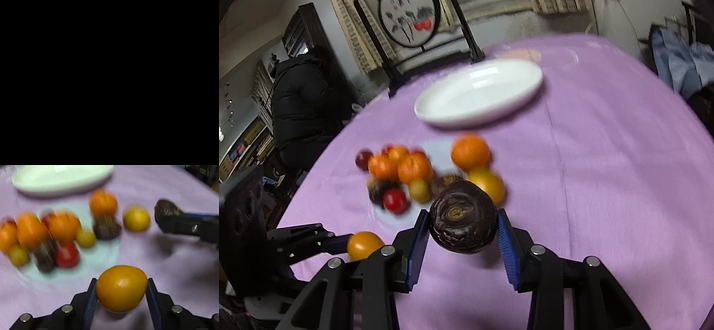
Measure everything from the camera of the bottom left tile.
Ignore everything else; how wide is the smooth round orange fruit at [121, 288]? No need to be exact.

4 cm

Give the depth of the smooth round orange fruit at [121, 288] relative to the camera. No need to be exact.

9 cm

